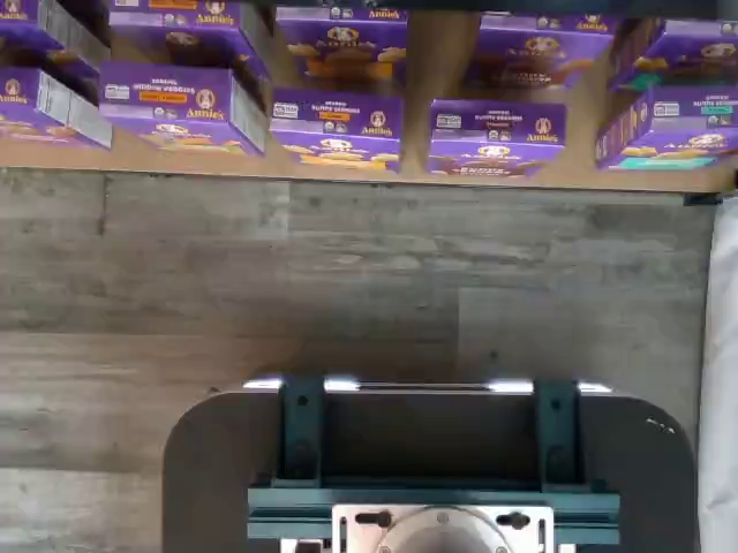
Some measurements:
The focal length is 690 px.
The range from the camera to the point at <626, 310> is 99.3 centimetres.
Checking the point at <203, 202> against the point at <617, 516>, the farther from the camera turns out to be the point at <203, 202>.
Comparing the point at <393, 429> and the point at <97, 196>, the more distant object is the point at <97, 196>.
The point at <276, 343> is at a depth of 100.6 centimetres.
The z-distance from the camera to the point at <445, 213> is 100.0 centimetres.
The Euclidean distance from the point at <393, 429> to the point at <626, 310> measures 47.9 centimetres.
